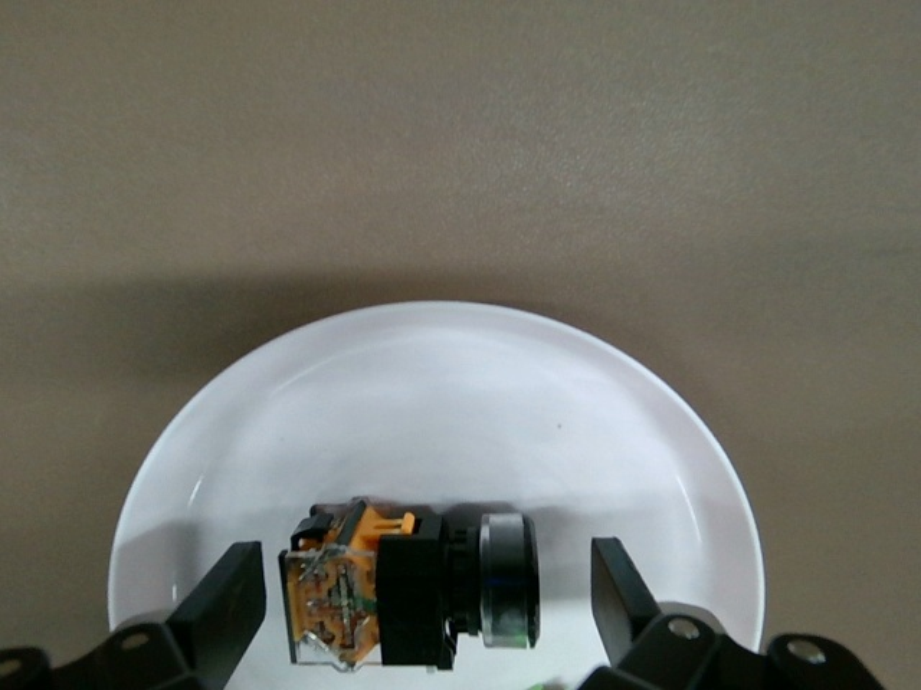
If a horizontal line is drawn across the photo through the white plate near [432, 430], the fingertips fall below it.
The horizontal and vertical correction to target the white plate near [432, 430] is 2 mm right and 35 mm up.
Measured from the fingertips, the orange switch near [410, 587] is 24 mm away.
